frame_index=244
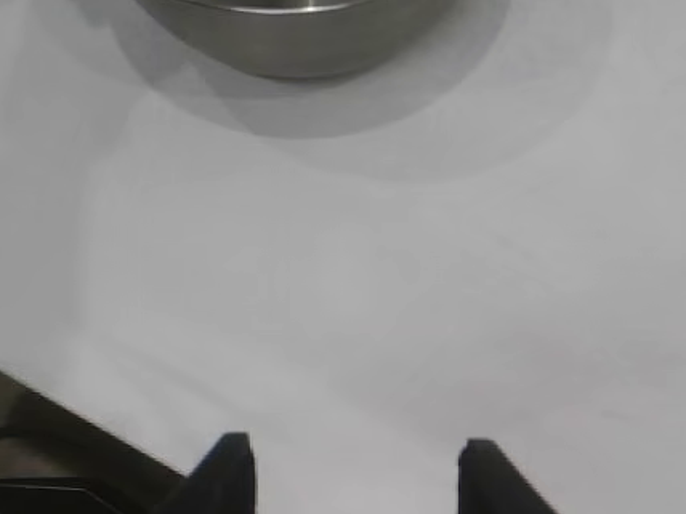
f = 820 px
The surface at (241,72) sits 34.0 cm from the camera.
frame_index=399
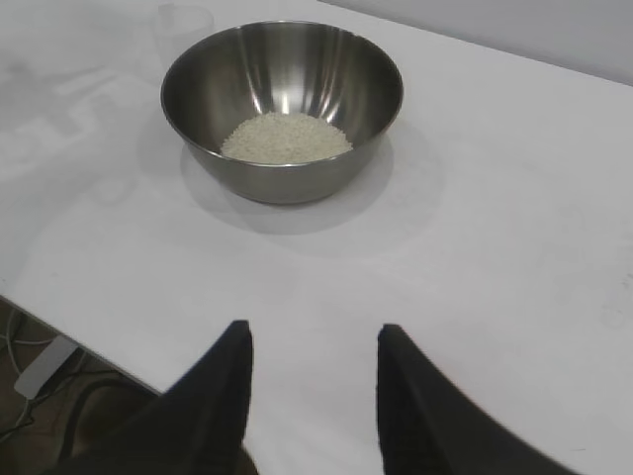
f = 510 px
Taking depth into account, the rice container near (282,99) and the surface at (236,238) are 14.3 cm apart.
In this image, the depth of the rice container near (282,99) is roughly 44.0 cm.
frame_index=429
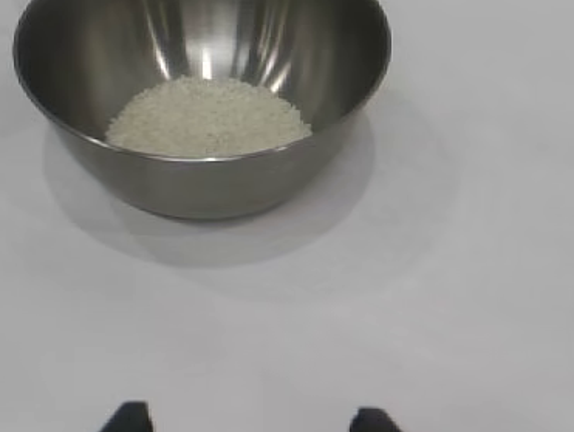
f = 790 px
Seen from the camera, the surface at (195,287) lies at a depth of 35.9 cm.
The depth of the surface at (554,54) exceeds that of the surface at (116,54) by 7.5 cm.
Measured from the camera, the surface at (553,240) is 39.2 cm away.
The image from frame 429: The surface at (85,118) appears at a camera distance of 40.5 cm.
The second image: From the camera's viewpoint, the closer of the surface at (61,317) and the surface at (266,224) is the surface at (61,317).
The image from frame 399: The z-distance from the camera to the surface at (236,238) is 36.5 cm.
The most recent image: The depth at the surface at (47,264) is 36.3 cm.
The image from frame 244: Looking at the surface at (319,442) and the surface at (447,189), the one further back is the surface at (447,189).
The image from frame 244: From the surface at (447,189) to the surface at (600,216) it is 5.8 cm.
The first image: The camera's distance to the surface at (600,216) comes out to 30.7 cm.
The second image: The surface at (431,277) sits 34.9 cm from the camera.
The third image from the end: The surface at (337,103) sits 33.3 cm from the camera.
